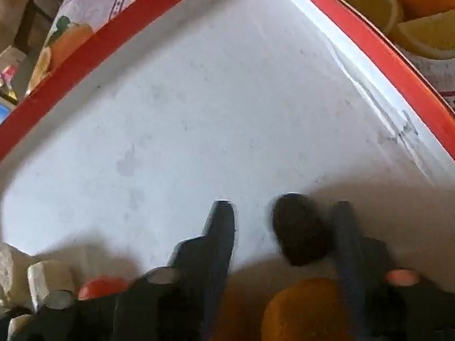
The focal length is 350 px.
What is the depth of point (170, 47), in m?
0.185
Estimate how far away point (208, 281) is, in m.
0.078
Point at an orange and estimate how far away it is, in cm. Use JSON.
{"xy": [307, 326], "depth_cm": 9.0}
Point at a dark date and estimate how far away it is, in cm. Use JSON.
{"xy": [300, 236], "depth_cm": 11.6}
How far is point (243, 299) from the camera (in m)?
0.124
